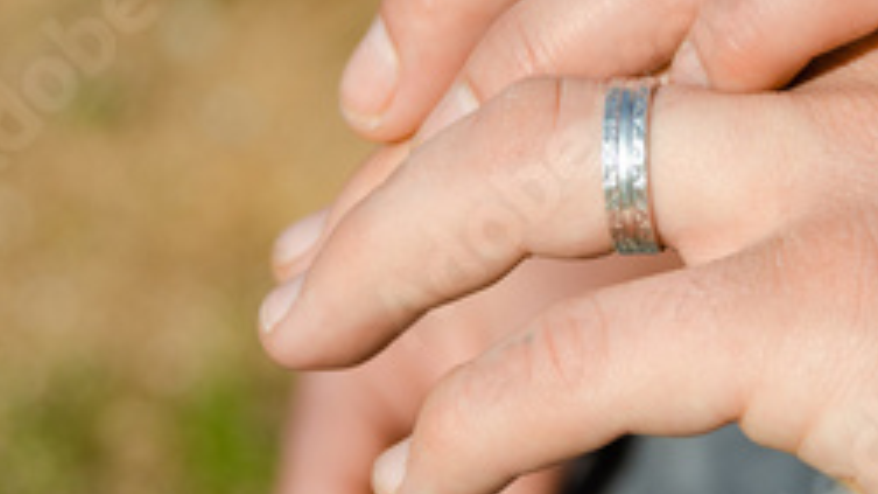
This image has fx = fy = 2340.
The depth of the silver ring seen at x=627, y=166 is 28.5 centimetres.
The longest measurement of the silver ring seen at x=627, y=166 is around 2.1 centimetres.
